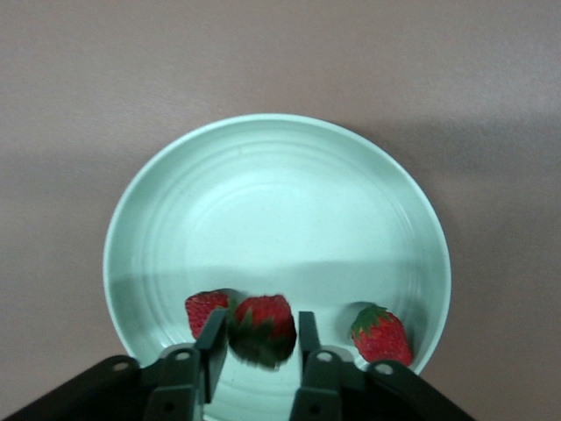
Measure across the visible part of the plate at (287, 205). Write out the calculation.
Physical size ≈ 18.8 cm
Opposite edges: (106, 237), (446, 245)
Size in the image = √((446 - 106)² + (245 - 237)²) = 340 px
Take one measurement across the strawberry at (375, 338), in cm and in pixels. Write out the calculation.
Physical size ≈ 2.9 cm
Opposite edges: (355, 345), (404, 330)
Size in the image = √((404 - 355)² + (345 - 330)²) = 51 px
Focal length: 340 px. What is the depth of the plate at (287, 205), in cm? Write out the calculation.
Depth = focal length × physical size / size in the image = 340 × 18.8 / 340 = 18.8 cm
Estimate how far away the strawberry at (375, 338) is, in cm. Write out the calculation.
Depth = focal length × physical size / size in the image = 340 × 2.9 / 51 = 19.3 cm
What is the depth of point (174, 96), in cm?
20.0
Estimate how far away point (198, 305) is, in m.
0.20
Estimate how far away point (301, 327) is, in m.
0.14
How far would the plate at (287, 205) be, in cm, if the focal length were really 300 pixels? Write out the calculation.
Depth = focal length × physical size / size in the image = 300 × 18.8 / 340 = 16.6 cm
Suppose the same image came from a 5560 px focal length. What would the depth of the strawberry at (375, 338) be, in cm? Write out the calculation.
Depth = focal length × physical size / size in the image = 5560 × 2.9 / 51 = 316.2 cm
